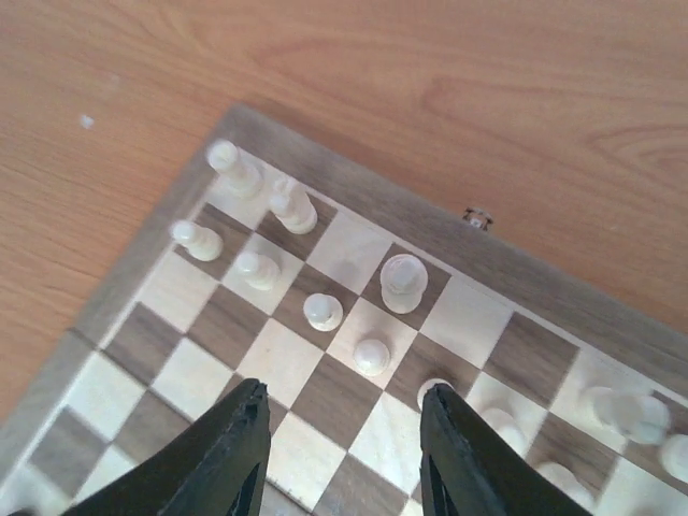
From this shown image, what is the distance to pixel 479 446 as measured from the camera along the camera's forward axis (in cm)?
6.3

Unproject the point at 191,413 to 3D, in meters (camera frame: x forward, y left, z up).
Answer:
(0.189, 0.069, -0.071)

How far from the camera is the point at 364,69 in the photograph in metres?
0.248

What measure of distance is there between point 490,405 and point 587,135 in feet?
0.496

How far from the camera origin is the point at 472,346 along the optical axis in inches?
7.16

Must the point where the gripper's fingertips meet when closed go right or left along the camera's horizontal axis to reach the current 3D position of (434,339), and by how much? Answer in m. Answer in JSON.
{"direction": "right", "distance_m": 0.039}

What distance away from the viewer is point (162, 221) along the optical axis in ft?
0.701

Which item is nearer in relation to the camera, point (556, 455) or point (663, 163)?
point (556, 455)

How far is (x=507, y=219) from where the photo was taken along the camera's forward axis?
217 millimetres

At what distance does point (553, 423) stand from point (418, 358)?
0.060 meters

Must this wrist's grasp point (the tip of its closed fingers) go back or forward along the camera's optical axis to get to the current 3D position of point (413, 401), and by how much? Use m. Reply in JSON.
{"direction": "forward", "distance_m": 0.084}

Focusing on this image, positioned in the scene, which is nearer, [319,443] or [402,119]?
[319,443]

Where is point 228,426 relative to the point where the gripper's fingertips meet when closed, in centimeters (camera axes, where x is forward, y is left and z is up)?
(-2.8, 2.0, 0.5)

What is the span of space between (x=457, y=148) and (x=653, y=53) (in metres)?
0.119

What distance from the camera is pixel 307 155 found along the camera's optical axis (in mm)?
212

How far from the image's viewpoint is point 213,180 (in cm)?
21.6

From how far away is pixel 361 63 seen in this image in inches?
9.82

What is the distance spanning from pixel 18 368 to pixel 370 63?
0.871ft

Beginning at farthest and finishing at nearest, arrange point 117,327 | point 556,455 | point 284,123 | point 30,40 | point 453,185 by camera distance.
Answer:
point 30,40 → point 284,123 → point 453,185 → point 117,327 → point 556,455

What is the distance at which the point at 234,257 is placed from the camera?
0.204m

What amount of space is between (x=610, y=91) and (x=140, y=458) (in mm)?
300

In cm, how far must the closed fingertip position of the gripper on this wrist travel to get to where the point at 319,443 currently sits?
9.8

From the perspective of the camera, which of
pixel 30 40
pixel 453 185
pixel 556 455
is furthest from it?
pixel 30 40

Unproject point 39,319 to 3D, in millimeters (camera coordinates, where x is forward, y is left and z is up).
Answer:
(238, 174, -36)

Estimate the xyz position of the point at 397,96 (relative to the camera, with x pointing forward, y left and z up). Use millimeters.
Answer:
(241, -31, 92)

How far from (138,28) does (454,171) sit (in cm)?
22.9

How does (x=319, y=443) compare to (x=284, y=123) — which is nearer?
(x=319, y=443)
